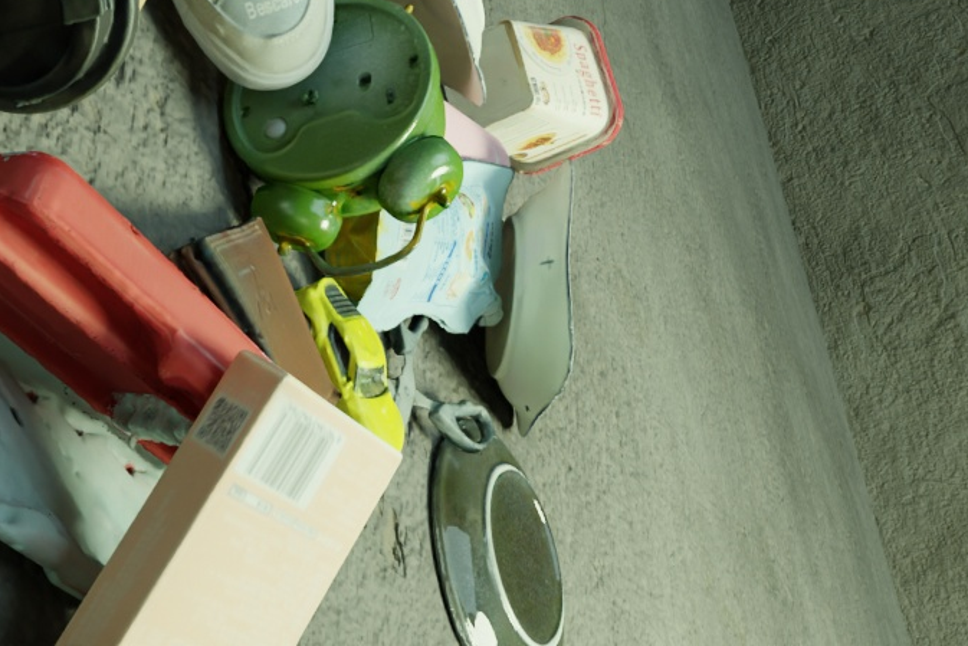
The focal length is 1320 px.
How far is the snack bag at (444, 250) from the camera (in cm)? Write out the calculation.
Opposite edges: (465, 161), (465, 333)
Physical span: about 10.4 cm
Span in pixels = 333 - 161 = 172 px
Distance from the camera = focal length * physical span / span in pixels = 1320 * 10.4 / 172 = 79.8 cm
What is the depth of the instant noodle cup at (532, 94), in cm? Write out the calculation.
Opposite edges: (458, 105), (623, 105)
Physical span: about 13.4 cm
Span in pixels = 623 - 458 = 165 px
Distance from the camera = focal length * physical span / span in pixels = 1320 * 13.4 / 165 = 107.2 cm
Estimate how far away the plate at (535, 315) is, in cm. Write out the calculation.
Opposite edges: (530, 197), (528, 431)
Physical span: about 15.8 cm
Span in pixels = sqrt((530 - 528)^2 + (431 - 197)^2) = 234 px
Distance from the camera = focal length * physical span / span in pixels = 1320 * 15.8 / 234 = 89.1 cm
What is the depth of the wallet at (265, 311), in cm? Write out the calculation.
Opposite edges: (189, 243), (337, 401)
Physical span: about 9.9 cm
Span in pixels = sqrt((337 - 189)^2 + (401 - 243)^2) = 216 px
Distance from the camera = focal length * physical span / span in pixels = 1320 * 9.9 / 216 = 60.5 cm
